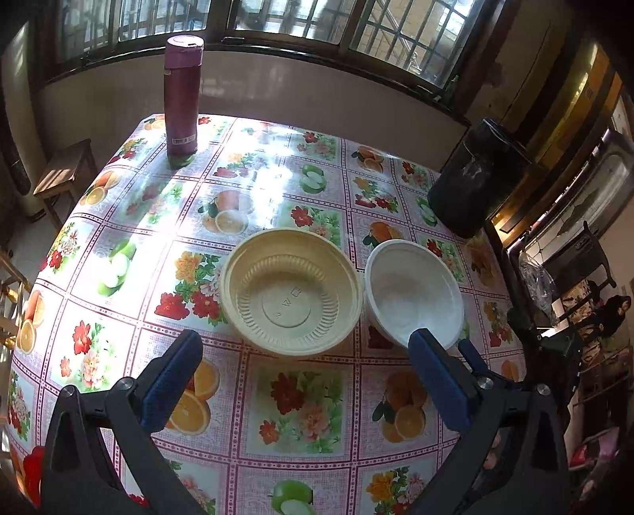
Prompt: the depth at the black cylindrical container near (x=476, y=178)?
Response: About 14.3 inches.

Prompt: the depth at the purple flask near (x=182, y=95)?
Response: About 11.6 inches.

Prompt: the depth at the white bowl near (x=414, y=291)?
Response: About 12.6 inches.

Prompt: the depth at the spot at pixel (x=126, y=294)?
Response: About 9.0 inches.

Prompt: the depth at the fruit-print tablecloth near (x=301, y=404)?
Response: About 8.5 inches.

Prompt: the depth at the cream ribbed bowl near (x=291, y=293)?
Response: About 11.1 inches.

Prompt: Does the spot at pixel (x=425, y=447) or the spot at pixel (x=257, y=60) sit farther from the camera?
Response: The spot at pixel (x=257, y=60).

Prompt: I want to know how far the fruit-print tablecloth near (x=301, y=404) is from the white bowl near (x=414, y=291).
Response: About 8.4 inches.

